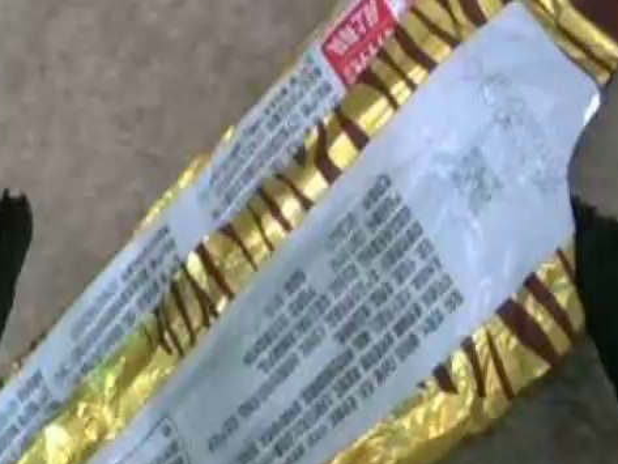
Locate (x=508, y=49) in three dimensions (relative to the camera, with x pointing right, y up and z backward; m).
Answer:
(0.038, 0.026, -0.126)

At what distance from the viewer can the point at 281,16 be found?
146 millimetres

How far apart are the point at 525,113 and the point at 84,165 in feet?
0.337

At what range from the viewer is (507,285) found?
0.119 metres

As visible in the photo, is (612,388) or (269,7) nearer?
(612,388)

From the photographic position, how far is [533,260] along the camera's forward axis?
11.8 cm

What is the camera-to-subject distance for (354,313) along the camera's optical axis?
0.414 ft

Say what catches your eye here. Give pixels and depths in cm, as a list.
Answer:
- long gold-brown snack wrapper (294, 298): 13.1 cm

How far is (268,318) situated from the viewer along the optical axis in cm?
13.2

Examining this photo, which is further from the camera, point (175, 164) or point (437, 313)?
point (175, 164)

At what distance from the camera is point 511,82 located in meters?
0.125

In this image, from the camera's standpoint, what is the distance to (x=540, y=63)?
12.4cm

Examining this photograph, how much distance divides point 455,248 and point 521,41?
0.108ft

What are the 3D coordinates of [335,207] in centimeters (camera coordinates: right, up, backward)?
(0.5, 0.4, -13.2)

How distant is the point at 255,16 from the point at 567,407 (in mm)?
89

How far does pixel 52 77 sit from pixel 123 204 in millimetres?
36

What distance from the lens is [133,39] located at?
15.7 centimetres
